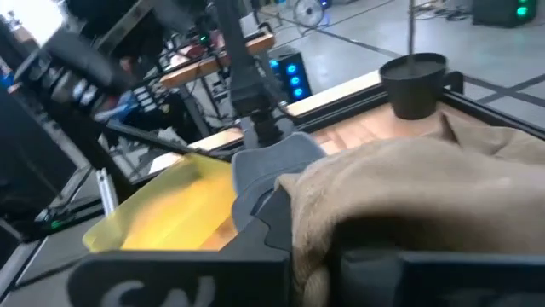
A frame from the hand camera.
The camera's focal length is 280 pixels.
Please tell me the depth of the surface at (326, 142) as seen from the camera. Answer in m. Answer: 0.598 m
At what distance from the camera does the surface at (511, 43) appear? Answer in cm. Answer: 254.6 cm
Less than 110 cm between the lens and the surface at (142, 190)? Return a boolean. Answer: true
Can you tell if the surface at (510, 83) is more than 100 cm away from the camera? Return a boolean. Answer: true
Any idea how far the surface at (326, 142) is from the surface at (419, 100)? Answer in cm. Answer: 19.6 cm
